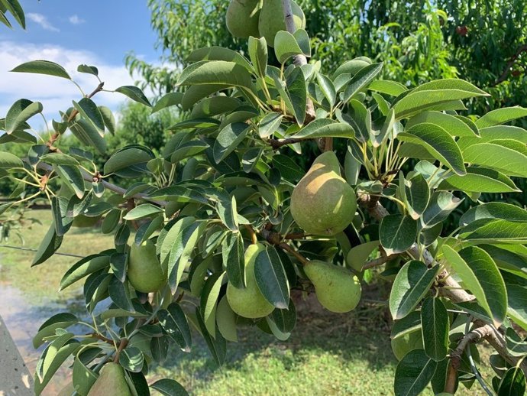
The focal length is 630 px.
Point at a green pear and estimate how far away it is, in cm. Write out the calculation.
Pixel: (323, 198)
Opposite edges: (321, 235), (326, 151)
Apparent span = sqrt((326 - 321)^2 + (235 - 151)^2) = 84 px
Real span ≈ 8.8 cm
Depth = focal length * real span / apparent span = 630 * 8.8 / 84 = 66.0 cm
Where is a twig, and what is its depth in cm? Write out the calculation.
Pixel: (284, 142)
Opposite edges: (269, 144), (311, 139)
Apparent span = sqrt((311 - 269)^2 + (144 - 139)^2) = 42 px
Real span ≈ 4.9 cm
Depth = focal length * real span / apparent span = 630 * 4.9 / 42 = 73.5 cm
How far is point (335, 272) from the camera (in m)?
0.715
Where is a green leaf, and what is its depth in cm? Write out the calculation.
Pixel: (480, 182)
Opposite edges: (441, 182), (515, 184)
Apparent span = sqrt((515 - 441)^2 + (184 - 182)^2) = 74 px
Real span ≈ 7.5 cm
Depth = focal length * real span / apparent span = 630 * 7.5 / 74 = 63.9 cm
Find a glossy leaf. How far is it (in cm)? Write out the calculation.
Pixel: (410, 287)
Opposite edges: (392, 316), (425, 265)
Apparent span = sqrt((425 - 392)^2 + (316 - 265)^2) = 61 px
Real span ≈ 5.6 cm
Depth = focal length * real span / apparent span = 630 * 5.6 / 61 = 57.8 cm
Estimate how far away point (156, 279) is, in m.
0.774
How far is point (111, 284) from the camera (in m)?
0.787
